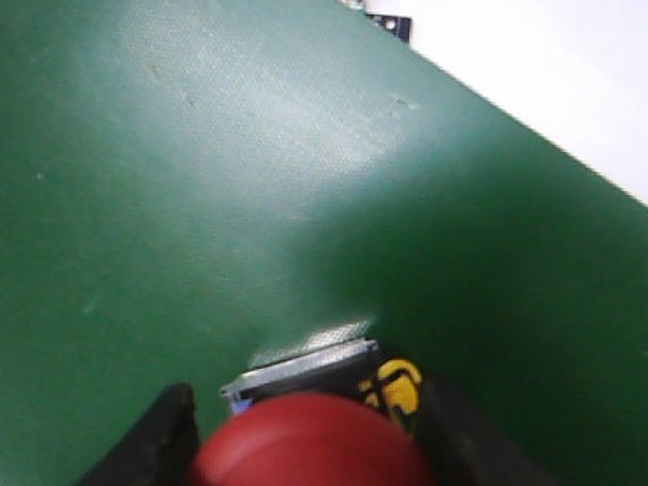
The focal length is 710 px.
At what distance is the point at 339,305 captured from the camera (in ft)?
0.56

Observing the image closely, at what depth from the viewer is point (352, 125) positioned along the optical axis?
0.552ft

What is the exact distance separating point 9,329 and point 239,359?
59mm

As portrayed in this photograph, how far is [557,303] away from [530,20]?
0.11 metres

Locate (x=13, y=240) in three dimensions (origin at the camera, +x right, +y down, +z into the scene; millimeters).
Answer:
(-78, -1, 177)

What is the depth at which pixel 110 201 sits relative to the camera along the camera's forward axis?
0.17 m

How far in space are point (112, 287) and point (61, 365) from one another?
0.078 ft

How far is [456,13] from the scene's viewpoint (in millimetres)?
234

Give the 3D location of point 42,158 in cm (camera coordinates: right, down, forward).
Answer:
(-7.0, -2.1, 17.6)

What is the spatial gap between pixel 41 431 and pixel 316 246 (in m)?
0.08

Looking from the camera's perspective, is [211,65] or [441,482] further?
[211,65]

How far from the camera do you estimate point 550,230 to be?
16.5 cm

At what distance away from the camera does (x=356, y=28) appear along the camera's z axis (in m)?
0.17

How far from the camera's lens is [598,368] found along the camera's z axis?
0.17 metres

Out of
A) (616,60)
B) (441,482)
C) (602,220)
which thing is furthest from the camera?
(616,60)

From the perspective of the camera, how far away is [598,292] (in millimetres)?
165

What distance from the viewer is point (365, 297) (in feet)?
0.56

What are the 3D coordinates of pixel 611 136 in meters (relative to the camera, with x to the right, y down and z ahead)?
(0.091, -0.034, 0.231)

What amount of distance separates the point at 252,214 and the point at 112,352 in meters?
0.05

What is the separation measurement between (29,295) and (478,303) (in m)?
0.11

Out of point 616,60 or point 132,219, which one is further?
point 616,60

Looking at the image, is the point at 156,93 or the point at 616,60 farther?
the point at 616,60

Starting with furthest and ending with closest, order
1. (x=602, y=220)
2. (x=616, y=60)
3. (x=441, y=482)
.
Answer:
(x=616, y=60)
(x=602, y=220)
(x=441, y=482)
